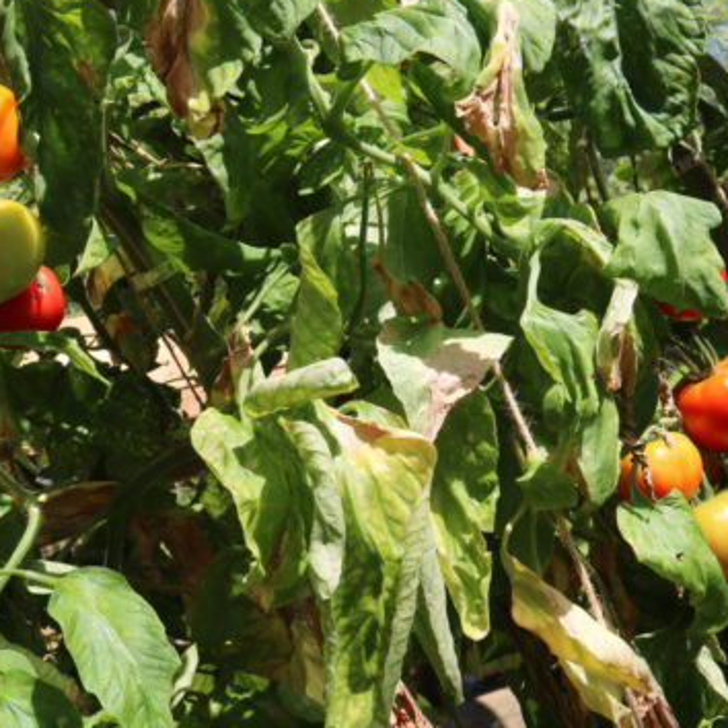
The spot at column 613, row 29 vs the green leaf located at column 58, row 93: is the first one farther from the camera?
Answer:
yes
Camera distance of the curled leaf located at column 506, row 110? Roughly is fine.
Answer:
I'd say 114 centimeters.
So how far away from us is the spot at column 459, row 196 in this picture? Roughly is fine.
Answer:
I'd say 119 centimeters.
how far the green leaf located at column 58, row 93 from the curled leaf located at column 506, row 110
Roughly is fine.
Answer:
Just about 22 centimeters.
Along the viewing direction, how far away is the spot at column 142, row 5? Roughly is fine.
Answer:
Roughly 104 centimeters from the viewpoint.
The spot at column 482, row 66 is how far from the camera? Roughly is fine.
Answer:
About 118 centimeters.
